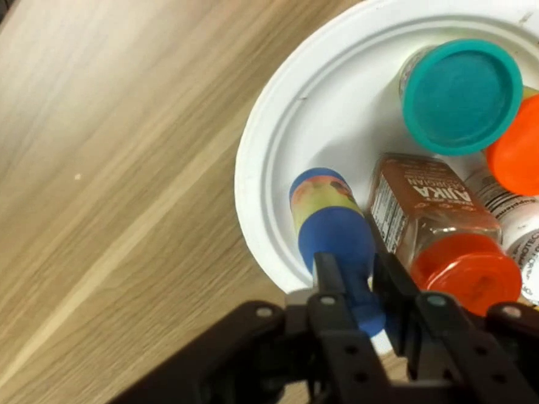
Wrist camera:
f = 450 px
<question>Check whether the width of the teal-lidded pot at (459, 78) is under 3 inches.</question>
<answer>yes</answer>
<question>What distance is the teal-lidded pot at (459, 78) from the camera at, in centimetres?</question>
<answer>around 19.5 centimetres</answer>
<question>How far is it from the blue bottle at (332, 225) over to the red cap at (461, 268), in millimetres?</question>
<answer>around 56 millimetres</answer>
